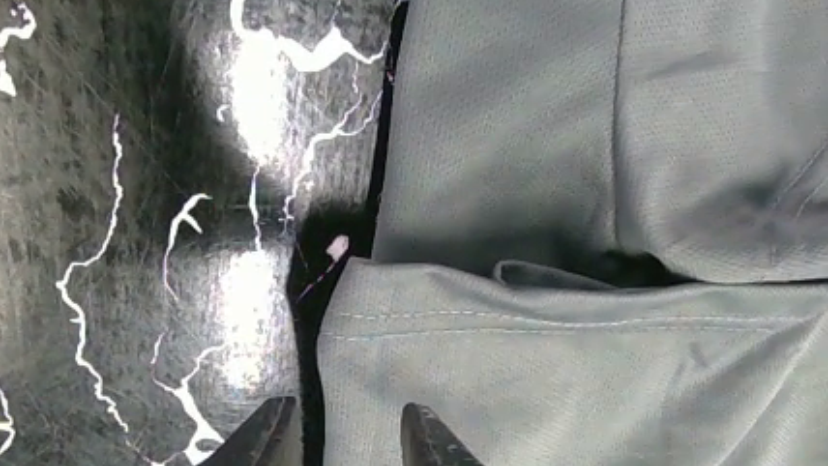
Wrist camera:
Is the gripper pointing at the grey cloth at [697, 62] tightly enough, meaning within 5 cm?
a: No b: Yes
a: No
In this picture, how far from the camera is the grey cloth at [697, 62]?
a: 18.6 cm b: 12.9 cm
a: 18.6 cm
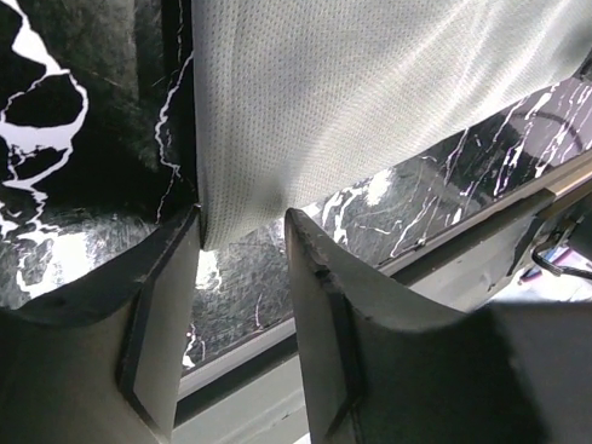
In this picture, how far from the camera is the grey cloth at [380, 3]?
a: 7.4 cm b: 12.6 cm c: 36.7 cm d: 21.5 cm
b: 12.6 cm
